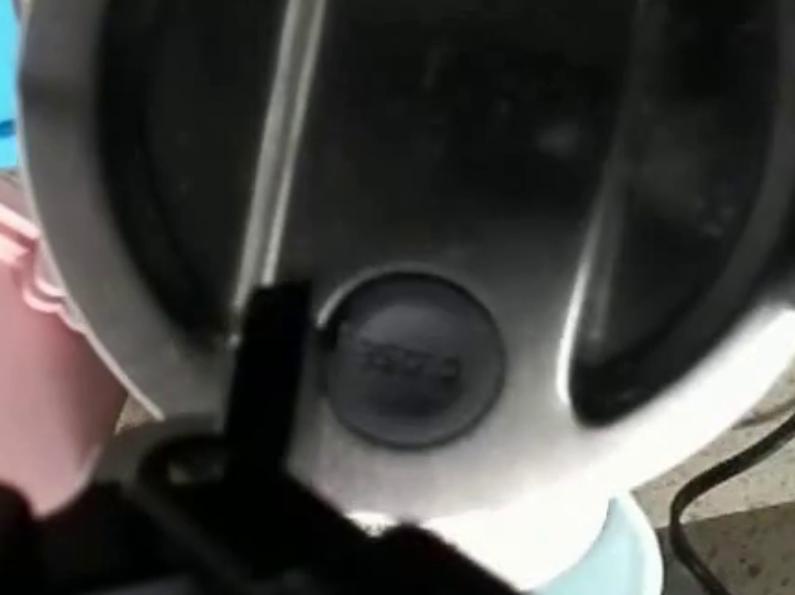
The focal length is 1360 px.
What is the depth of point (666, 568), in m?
0.62
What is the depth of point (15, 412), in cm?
49.4
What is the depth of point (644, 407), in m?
0.17
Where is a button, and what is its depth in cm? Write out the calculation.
Location: (418, 346)
Edges: (402, 448), (430, 278)
Size in the image = √((430 − 402)² + (448 − 278)²) = 172 px
Real size ≈ 2.2 cm
Depth = focal length × real size / size in the image = 1360 × 2.2 / 172 = 17.4 cm
